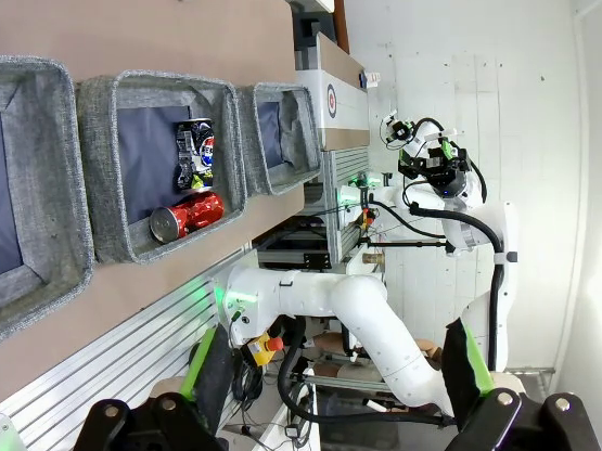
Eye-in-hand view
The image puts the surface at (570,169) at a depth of one hundred eleven inches.
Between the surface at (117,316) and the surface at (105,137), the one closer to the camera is the surface at (105,137).
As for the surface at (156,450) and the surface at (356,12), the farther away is the surface at (356,12).
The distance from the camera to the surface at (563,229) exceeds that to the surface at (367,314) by eighty-four inches.
